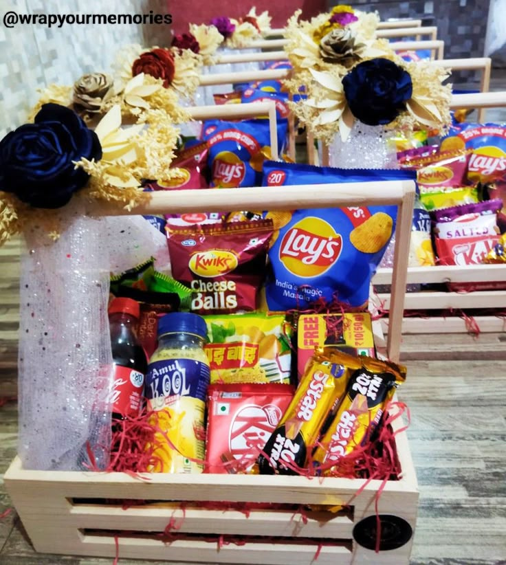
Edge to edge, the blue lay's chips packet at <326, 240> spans 0.15 meters.
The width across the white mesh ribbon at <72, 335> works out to 0.08 meters.
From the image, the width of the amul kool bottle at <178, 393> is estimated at 0.05 meters.
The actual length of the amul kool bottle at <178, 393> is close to 0.14 meters.
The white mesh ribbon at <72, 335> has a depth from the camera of 0.69 meters.
